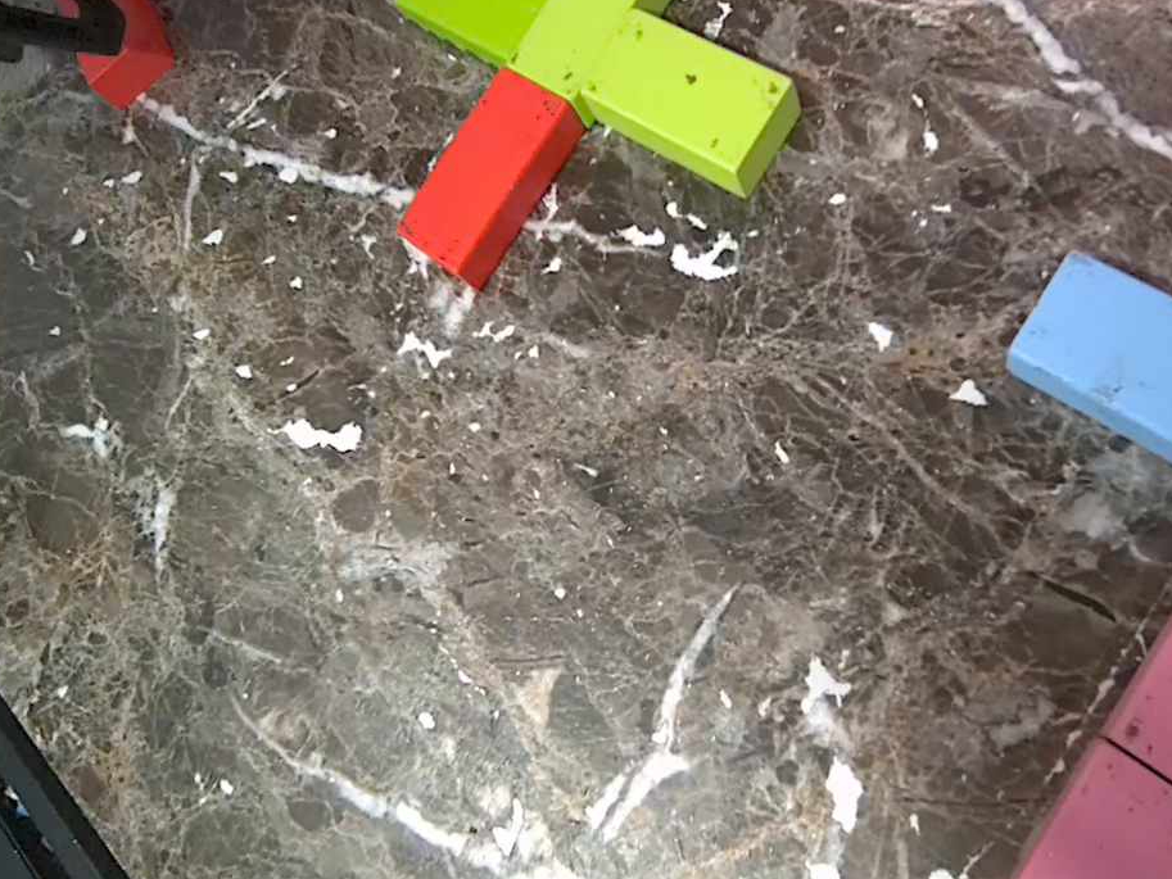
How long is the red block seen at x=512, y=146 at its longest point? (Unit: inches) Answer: About 2.4 inches, I think.
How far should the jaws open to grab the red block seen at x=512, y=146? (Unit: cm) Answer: My estimate is 3.4 centimetres.
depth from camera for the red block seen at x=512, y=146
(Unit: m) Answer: It's roughly 0.268 metres from the lens.
